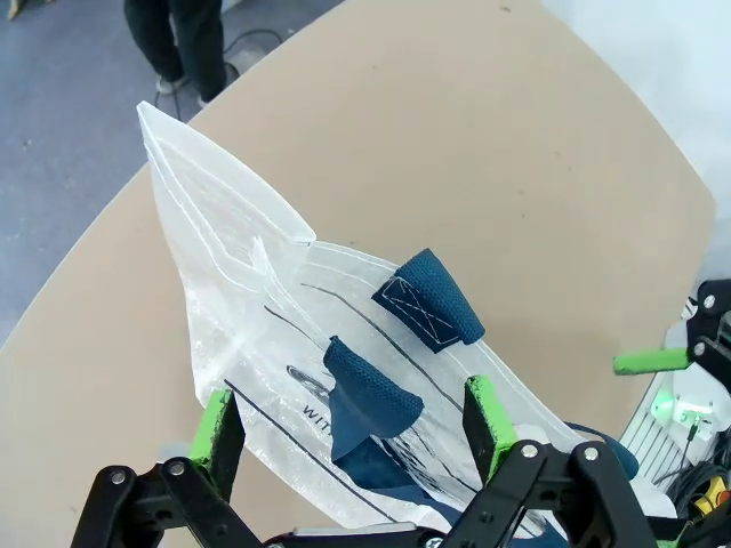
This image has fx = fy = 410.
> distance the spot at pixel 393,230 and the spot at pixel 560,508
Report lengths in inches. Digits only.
12.6
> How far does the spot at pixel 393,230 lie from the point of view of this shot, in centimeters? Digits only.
38.9
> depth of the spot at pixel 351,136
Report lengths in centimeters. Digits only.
39.2
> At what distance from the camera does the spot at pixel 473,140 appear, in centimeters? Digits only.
41.8
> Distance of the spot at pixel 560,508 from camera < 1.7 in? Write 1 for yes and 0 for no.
0
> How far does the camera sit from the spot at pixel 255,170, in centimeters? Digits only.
37.1
